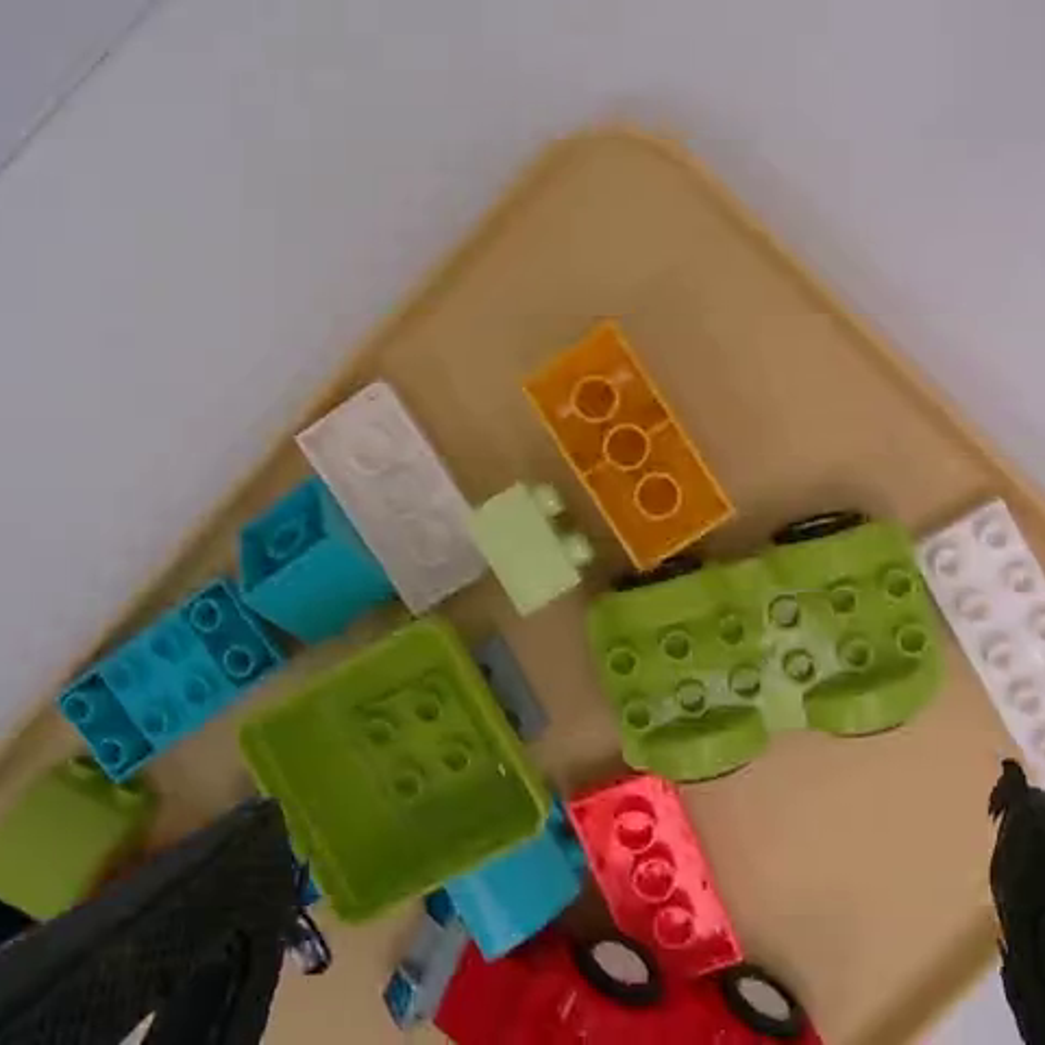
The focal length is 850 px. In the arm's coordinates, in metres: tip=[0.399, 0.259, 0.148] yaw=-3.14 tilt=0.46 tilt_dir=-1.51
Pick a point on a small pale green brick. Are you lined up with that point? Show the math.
Small pale green brick: at (538, 560)
Going straight down, the gripper lands at: (659, 654)
Offset right in the picture ≈ -0.033 m
Offset up in the picture ≈ 0.027 m
Picture right, in the arm's axes = (cos(yaw), sin(yaw)) = (cos(-3.14), sin(-3.14)) = (-1.000, -0.002)
Picture up, in the arm's axes = (-sin(yaw), cos(yaw)) = (0.002, -1.000)
Move = offset right · picture right + offset up · picture up = -0.033 · (-1.000, -0.002) + 0.027 · (0.002, -1.000) = (0.033, -0.027) m
Target = tip + move = (0.399, 0.259) + (0.033, -0.027) = (0.432, 0.232) m
Distance to move = √(0.033² + (-0.027)²) = 0.043 m
Lined up (within 0.02 m)? 0.043 ≥ 0.02, so no
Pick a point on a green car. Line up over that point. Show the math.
Green car: at (808, 632)
Going straight down, the gripper lands at: (659, 654)
Offset right in the picture ≈ 0.042 m
Offset up in the picture ≈ 0.006 m
Picture right, in the arm's axes = (cos(yaw), sin(yaw)) = (cos(-3.14), sin(-3.14)) = (-1.000, -0.002)
Picture up, in the arm's axes = (-sin(yaw), cos(yaw)) = (0.002, -1.000)
Move = offset right · picture right + offset up · picture up = 0.042 · (-1.000, -0.002) + 0.006 · (0.002, -1.000) = (-0.042, -0.006) m
Target = tip + move = (0.399, 0.259) + (-0.042, -0.006) = (0.357, 0.253) m
Distance to move = √((-0.042)² + (-0.006)²) = 0.042 m
Lined up before the move (within 0.02 m)? 0.042 ≥ 0.02, so no
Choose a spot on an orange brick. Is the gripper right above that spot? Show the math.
Orange brick: at (619, 436)
Going straight down, the gripper lands at: (659, 654)
Offset right in the picture ≈ -0.011 m
Offset up in the picture ≈ 0.061 m
Picture right, in the arm's axes = (cos(yaw), sin(yaw)) = (cos(-3.14), sin(-3.14)) = (-1.000, -0.002)
Picture up, in the arm's axes = (-sin(yaw), cos(yaw)) = (0.002, -1.000)
Move = offset right · picture right + offset up · picture up = -0.011 · (-1.000, -0.002) + 0.061 · (0.002, -1.000) = (0.011, -0.061) m
Target = tip + move = (0.399, 0.259) + (0.011, -0.061) = (0.410, 0.198) m
Distance to move = √(0.011² + (-0.061)²) = 0.062 m
Lined up (within 0.02 m)? 0.062 ≥ 0.02, so no
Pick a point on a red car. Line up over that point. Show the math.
Red car: at (558, 991)
Going straight down, the gripper lands at: (659, 654)
Offset right in the picture ≈ -0.028 m
Offset up in the picture ≈ -0.092 m
Picture right, in the arm's axes = (cos(yaw), sin(yaw)) = (cos(-3.14), sin(-3.14)) = (-1.000, -0.002)
Picture up, in the arm's axes = (-sin(yaw), cos(yaw)) = (0.002, -1.000)
Move = offset right · picture right + offset up · picture up = -0.028 · (-1.000, -0.002) + (-0.092) · (0.002, -1.000) = (0.028, 0.092) m
Target = tip + move = (0.399, 0.259) + (0.028, 0.092) = (0.427, 0.351) m
Distance to move = √(0.028² + 0.092²) = 0.096 m
Lined up before the move (within 0.02 m)? 0.096 ≥ 0.02, so no
